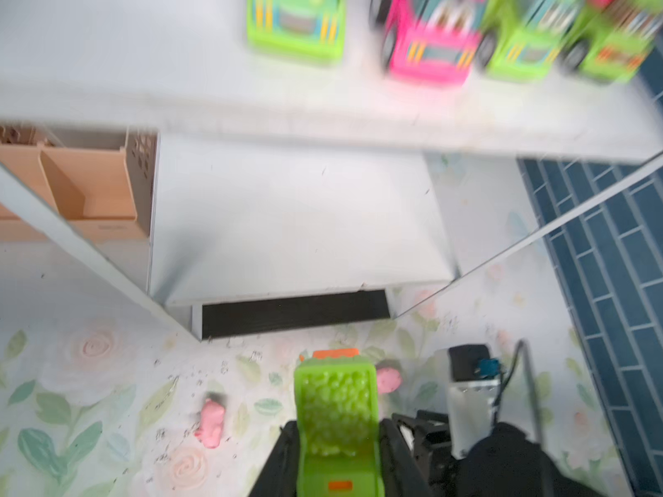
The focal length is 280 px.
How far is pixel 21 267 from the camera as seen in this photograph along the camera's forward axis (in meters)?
0.351

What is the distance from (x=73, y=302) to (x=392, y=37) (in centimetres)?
44.0

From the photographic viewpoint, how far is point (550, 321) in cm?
51.6

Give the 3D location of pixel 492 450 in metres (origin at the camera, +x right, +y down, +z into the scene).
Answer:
(0.099, 0.117, 0.162)

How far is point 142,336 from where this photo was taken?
1.152ft

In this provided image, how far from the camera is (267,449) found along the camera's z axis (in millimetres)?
333

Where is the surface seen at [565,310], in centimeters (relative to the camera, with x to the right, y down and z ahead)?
(46.9, 11.6, 53.7)

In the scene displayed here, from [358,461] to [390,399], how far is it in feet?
1.141

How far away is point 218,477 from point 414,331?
1.042ft

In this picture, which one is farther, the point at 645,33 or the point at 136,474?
the point at 136,474

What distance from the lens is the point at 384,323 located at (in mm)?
431

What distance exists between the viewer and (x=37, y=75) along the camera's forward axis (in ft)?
0.242

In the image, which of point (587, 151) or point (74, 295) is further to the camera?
point (74, 295)

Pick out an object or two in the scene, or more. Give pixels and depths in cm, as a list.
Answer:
- green truck (335,413): 8.3 cm

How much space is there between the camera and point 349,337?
409 millimetres

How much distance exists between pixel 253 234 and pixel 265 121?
6.60 inches

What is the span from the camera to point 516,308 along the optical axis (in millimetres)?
507
